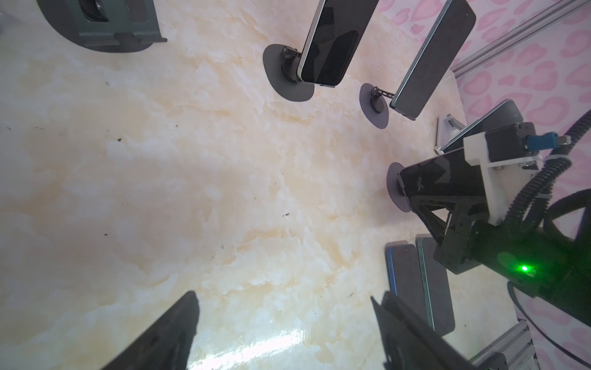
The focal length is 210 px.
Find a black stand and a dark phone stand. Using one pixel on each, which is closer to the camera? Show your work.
Black stand: pixel (372, 102), depth ≈ 38.3 cm
Dark phone stand: pixel (282, 57), depth ≈ 29.3 cm
Compare the depths: 29.3 < 38.3
Closer to the camera: dark phone stand
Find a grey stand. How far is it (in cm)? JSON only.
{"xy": [392, 187], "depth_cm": 36.7}
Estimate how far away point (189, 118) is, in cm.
20.9
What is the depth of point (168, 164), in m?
0.190
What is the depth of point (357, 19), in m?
0.222
